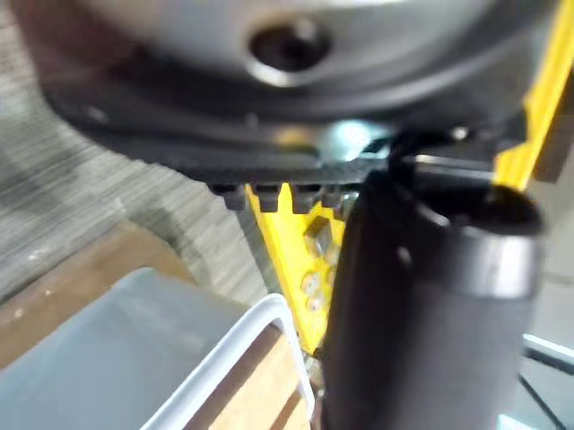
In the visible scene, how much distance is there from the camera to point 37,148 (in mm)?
549

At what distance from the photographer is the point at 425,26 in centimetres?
3.5

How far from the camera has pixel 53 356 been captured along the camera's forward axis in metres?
0.395

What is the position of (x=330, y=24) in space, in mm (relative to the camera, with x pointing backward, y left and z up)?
(-35, -4, 27)

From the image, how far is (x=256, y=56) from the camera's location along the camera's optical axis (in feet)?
0.131

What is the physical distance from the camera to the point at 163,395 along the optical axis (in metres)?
0.290

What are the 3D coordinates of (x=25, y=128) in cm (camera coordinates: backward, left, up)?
(-52.4, 54.0, 20.5)

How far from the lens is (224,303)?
37.3 cm

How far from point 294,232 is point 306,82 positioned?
906 millimetres

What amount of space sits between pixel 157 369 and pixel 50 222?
1.705 feet

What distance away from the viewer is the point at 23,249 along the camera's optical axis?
22.81 inches

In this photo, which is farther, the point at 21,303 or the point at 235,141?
the point at 21,303

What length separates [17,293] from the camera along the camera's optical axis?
1.868ft

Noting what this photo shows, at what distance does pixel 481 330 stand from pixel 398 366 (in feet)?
0.045

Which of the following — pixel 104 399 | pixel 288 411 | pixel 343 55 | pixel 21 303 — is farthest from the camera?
pixel 21 303

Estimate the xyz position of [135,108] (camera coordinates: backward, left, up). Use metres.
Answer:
(-0.045, 0.027, 0.021)

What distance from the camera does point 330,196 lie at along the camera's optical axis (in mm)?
101

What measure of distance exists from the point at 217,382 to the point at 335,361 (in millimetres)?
291

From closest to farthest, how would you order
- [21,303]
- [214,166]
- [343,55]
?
[343,55], [214,166], [21,303]

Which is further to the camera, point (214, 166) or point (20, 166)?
point (20, 166)

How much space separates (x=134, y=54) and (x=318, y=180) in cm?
4.5

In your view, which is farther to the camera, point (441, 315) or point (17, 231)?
point (17, 231)

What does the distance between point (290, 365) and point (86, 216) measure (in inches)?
24.20
